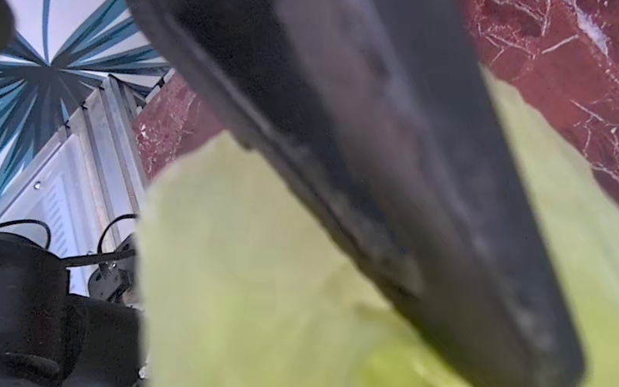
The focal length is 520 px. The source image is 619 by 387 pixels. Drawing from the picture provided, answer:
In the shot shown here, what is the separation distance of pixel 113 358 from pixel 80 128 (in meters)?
0.319

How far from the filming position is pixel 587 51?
0.291 metres

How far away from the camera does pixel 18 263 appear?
0.346 meters

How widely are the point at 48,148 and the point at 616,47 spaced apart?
0.597 m

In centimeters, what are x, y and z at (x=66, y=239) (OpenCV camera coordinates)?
(-23.3, 4.6, 57.2)

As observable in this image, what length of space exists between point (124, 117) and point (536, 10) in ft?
1.412

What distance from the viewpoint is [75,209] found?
58.4 centimetres

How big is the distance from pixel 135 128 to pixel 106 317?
0.232 metres

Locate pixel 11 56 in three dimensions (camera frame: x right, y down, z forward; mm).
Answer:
(-284, -121, 601)

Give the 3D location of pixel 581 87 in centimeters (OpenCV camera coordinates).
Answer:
(15.8, -5.8, 28.6)

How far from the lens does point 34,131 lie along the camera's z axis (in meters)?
0.658

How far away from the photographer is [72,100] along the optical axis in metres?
0.647

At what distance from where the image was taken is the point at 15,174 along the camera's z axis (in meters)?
0.683

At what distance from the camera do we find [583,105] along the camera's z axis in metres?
0.281

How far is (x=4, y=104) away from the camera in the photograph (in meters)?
0.629

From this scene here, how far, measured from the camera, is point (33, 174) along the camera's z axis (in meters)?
0.662
